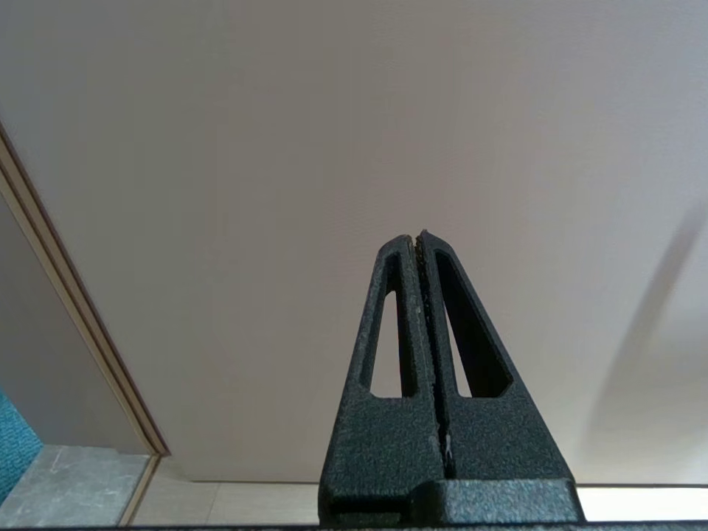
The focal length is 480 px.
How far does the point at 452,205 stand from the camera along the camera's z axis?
20.74 inches

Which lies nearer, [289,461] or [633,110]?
[633,110]

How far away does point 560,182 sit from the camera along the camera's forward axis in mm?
501

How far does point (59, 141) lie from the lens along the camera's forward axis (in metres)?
0.52

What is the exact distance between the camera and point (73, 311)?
679mm

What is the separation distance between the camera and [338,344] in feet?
2.17

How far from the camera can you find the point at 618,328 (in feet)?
2.01

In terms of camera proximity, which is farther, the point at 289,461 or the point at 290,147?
the point at 289,461

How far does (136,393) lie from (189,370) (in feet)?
0.43

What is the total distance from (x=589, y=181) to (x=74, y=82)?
53.1cm

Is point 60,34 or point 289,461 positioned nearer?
point 60,34

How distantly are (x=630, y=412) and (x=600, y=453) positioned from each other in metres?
0.11

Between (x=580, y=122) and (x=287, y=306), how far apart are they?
39.9 cm

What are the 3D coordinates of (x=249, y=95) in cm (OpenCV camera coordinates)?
(-10.1, -16.5, 47.6)

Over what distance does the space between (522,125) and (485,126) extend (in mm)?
36

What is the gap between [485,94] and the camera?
45.7 centimetres

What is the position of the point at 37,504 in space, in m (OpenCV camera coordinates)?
(-0.562, 0.424, 0.867)

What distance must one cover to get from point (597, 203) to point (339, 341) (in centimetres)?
36.1

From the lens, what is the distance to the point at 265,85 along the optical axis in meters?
0.47

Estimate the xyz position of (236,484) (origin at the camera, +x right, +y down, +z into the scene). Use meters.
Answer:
(-0.216, 0.404, 0.888)

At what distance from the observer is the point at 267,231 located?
56.5 centimetres
